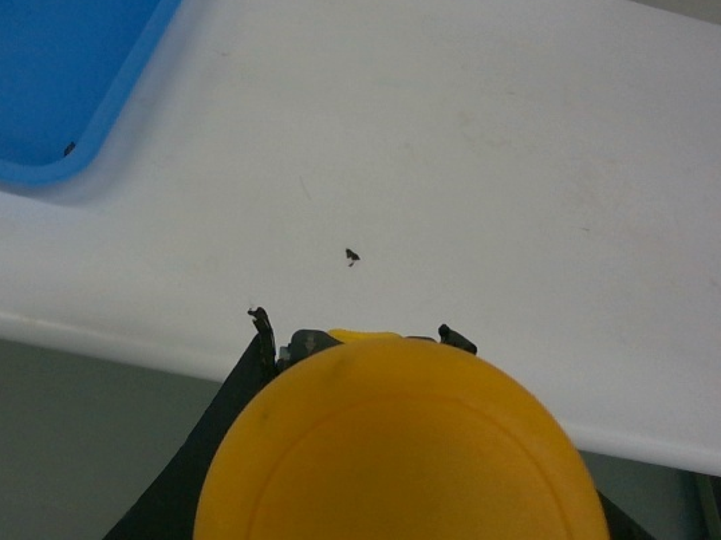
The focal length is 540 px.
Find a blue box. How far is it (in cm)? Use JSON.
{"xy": [38, 71], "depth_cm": 36.4}
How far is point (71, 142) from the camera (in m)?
0.335
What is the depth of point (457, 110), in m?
0.433
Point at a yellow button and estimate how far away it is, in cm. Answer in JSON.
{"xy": [400, 449], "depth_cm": 6.2}
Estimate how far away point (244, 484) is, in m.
0.063
